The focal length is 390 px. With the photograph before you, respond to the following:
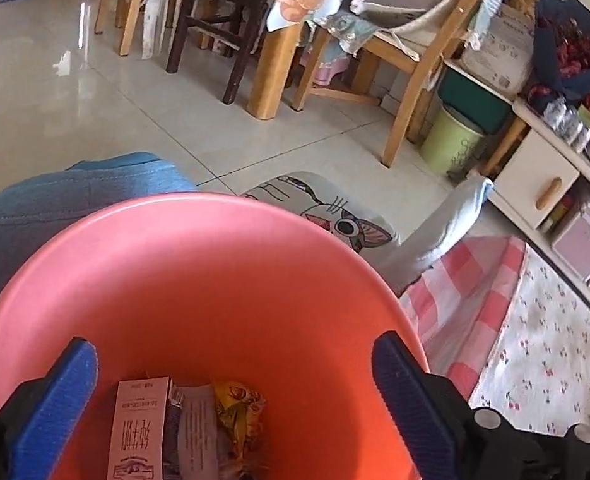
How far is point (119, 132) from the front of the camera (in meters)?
1.076

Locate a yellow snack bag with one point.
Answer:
(240, 407)

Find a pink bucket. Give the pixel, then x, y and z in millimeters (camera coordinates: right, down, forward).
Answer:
(189, 265), at (-64, 16, 231)

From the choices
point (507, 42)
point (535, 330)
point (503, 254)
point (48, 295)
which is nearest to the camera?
point (48, 295)

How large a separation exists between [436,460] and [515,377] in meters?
0.265

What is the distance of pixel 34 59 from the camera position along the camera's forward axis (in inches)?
50.07

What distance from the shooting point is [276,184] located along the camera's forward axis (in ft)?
2.139

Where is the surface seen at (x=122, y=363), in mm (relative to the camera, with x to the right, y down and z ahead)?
(-115, 85, 234)

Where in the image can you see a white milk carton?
[139,451]

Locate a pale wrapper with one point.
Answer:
[202,461]

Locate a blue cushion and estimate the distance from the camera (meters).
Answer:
(31, 227), 0.208 meters

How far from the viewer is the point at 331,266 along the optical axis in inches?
8.99

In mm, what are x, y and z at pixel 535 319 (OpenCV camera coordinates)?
(250, 80, 336)

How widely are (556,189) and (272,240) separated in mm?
1352

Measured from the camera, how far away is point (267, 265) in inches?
9.44

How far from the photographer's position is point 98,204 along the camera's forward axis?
0.798ft

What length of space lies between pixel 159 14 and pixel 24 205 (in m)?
1.571

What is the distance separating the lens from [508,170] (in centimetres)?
126.5

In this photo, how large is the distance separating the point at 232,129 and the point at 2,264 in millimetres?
1116

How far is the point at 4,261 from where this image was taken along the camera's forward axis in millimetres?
194

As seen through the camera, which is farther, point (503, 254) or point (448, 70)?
point (448, 70)

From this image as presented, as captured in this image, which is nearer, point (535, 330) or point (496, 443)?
point (496, 443)
